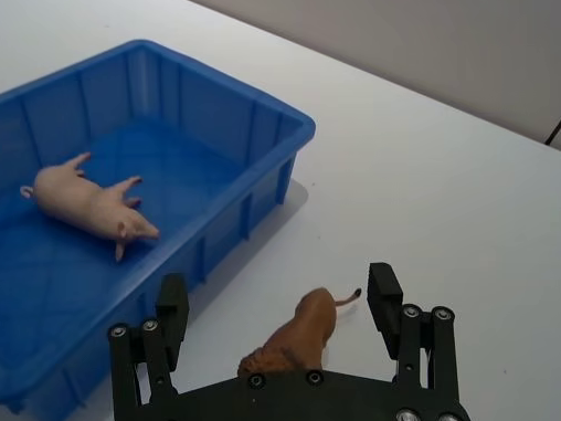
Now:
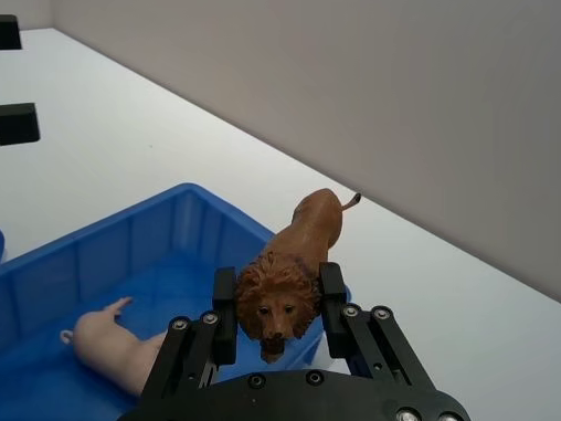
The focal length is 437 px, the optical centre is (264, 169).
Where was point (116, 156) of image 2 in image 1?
[69, 38]
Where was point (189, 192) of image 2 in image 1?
[141, 49]
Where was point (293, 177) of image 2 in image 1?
[257, 42]
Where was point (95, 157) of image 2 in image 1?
[46, 40]
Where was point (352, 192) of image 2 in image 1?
[322, 56]
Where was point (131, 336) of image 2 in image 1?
[93, 185]
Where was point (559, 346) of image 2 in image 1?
[528, 175]
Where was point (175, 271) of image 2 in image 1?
[138, 134]
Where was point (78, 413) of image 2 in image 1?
[49, 258]
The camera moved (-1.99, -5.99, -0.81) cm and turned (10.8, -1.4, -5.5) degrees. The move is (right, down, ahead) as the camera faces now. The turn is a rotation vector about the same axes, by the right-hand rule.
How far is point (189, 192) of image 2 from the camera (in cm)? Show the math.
Same point in image 1: (141, 49)
Lens distortion: small
Corrected for the turn = (141, 49) rotated by (-10.8, 1.4, 5.5) degrees = (164, 124)
Parallax in y = 124 − 192 = -68 px
Pixels from centre = 124 − 169 = -45 px
Depth = (focal length × move down − pixels from centre × move ahead) ÷ parallax = (437 × (-5.99) − (-45) × (-0.81)) ÷ (-68) = (-2617.63 − 36.45) ÷ (-68) = -2654.08 ÷ (-68) = 39.0 cm
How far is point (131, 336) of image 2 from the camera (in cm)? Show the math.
Same point in image 1: (93, 185)
Lens distortion: small
Corrected for the turn = (93, 185) rotated by (-10.8, 1.4, 5.5) degrees = (97, 252)
Parallax in y = 252 − 336 = -84 px
Pixels from centre = 252 − 169 = 83 px
Depth = (focal length × move down − pixels from centre × move ahead) ÷ parallax = (437 × (-5.99) − 83 × (-0.81)) ÷ (-84) = (-2617.63 − (-67.23)) ÷ (-84) = -2550.4 ÷ (-84) = 30.4 cm
